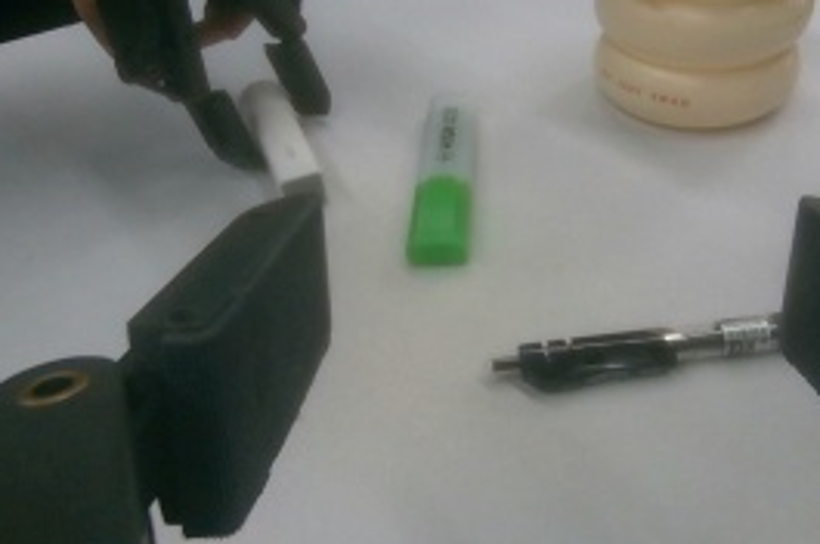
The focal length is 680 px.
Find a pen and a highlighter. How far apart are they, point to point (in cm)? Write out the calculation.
Pen: at (561, 366), depth ≈ 21.4 cm
Highlighter: at (444, 193), depth ≈ 28.1 cm
Difference in the image plane ≈ 6.9 cm
Depth difference = 28.1 - 21.4 = 6.7 cm
Total distance = √(difference in the image plane² + depth difference²) = √(6.9² + 6.7²) = 9.6 cm
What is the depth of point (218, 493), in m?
0.069
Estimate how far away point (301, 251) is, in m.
0.088
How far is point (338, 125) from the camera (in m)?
0.356
